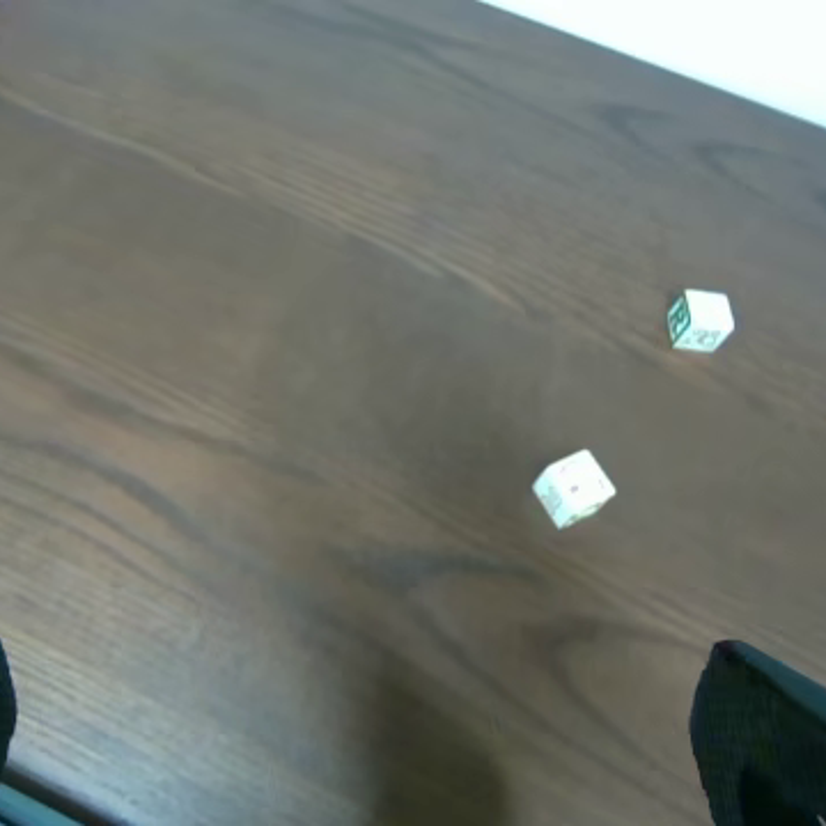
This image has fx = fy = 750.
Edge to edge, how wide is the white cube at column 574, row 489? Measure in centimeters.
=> 4.0 cm
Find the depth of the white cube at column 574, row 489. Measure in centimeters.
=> 42.5 cm
